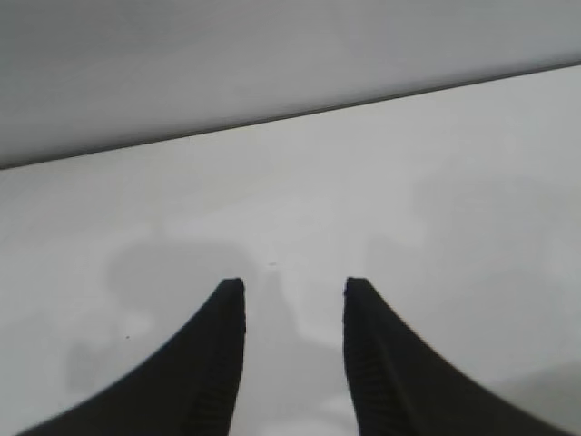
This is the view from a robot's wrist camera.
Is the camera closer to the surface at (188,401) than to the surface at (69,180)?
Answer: Yes
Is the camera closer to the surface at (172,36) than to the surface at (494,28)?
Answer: Yes
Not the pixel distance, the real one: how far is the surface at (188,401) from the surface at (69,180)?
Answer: 25.5 cm
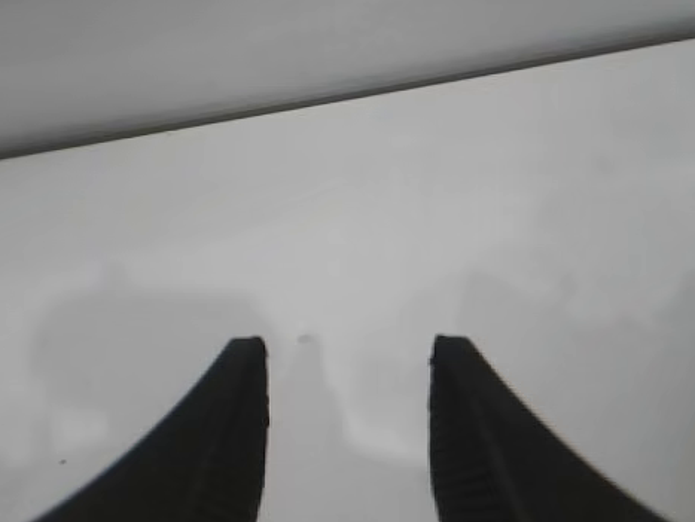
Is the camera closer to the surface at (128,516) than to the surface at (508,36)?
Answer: Yes
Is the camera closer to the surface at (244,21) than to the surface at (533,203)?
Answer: Yes
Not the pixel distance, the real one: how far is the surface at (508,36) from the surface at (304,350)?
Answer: 15.4 cm
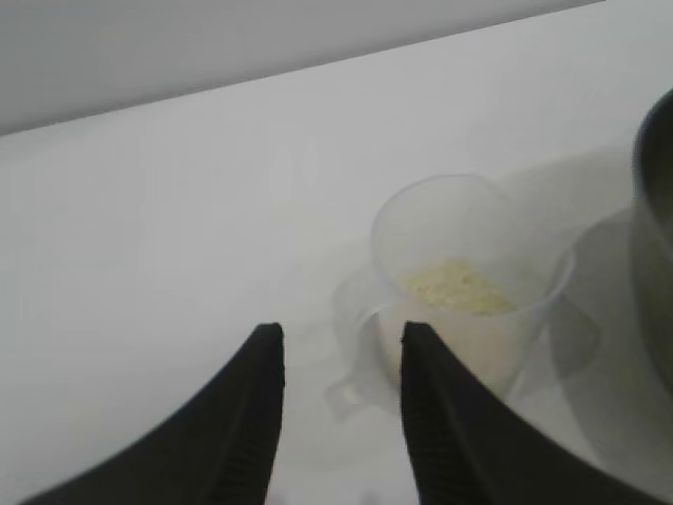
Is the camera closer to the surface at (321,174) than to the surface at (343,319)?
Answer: No
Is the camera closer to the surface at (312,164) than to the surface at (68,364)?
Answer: No
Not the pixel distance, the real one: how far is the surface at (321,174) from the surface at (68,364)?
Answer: 17.9 cm
